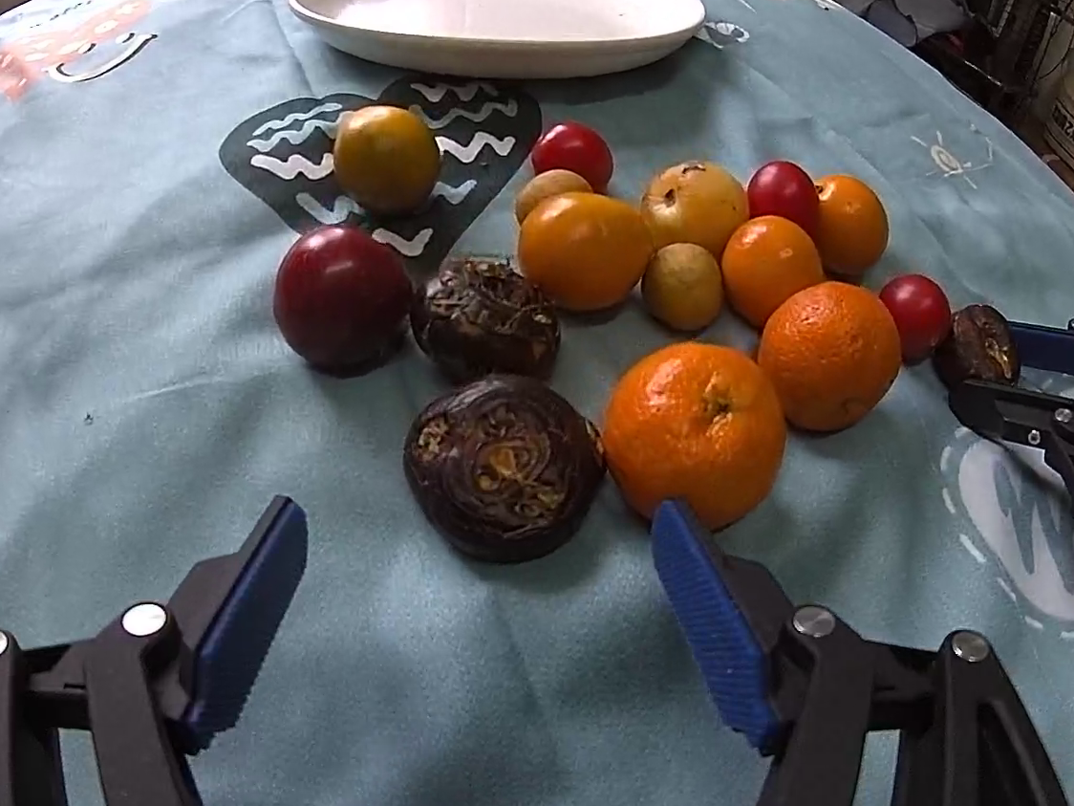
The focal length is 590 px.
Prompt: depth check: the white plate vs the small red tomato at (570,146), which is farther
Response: white plate

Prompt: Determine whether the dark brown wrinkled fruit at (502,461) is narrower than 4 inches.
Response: yes

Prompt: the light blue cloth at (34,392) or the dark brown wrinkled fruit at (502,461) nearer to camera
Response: dark brown wrinkled fruit

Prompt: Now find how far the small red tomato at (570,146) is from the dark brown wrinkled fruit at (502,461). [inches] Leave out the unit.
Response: 5.1

